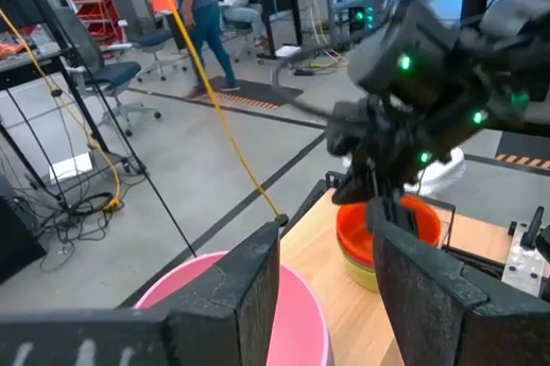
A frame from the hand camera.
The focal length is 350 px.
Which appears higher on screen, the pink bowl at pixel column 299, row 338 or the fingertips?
the fingertips

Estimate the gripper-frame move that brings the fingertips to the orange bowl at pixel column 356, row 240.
right by 52 mm, down by 146 mm, forward by 249 mm

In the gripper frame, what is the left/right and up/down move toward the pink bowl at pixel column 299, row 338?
left by 12 mm, down by 161 mm

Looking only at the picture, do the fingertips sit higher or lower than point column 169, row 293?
higher

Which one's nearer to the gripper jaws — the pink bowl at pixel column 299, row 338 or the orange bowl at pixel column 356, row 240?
pink bowl

